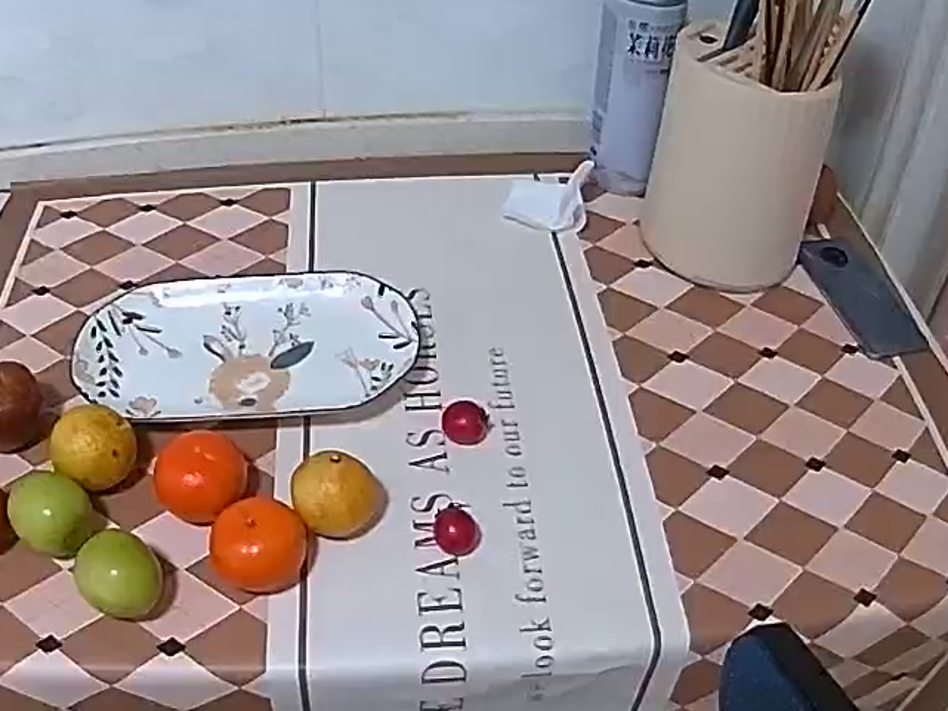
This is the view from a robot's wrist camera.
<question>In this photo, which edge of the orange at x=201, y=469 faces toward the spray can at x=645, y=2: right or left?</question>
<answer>Right</answer>
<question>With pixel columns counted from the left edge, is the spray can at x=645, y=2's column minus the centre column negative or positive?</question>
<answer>Positive</answer>
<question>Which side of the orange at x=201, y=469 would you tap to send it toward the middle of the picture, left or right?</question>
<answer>Left</answer>
